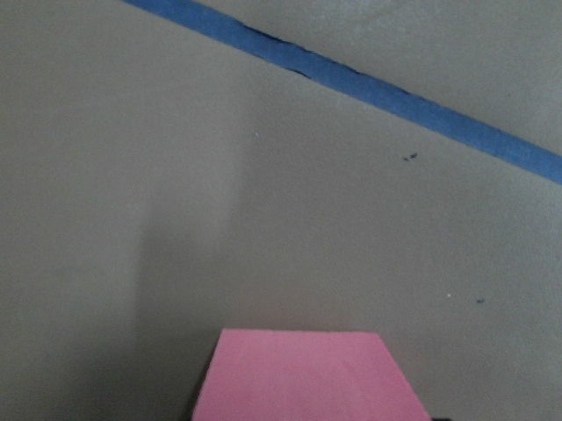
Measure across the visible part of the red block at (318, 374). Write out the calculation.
Actual size ≈ 6.2 cm
Opposite edges: (205, 374), (403, 374)
Size in the image = 403 − 205 = 198 px
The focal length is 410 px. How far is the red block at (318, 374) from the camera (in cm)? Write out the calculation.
Depth = focal length × actual size ÷ size in the image = 410 × 6.2 ÷ 198 = 12.8 cm
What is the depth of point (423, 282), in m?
0.16
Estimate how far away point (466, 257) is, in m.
0.16
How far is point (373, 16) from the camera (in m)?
0.15
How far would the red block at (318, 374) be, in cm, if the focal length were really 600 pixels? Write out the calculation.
Depth = focal length × actual size ÷ size in the image = 600 × 6.2 ÷ 198 = 18.8 cm
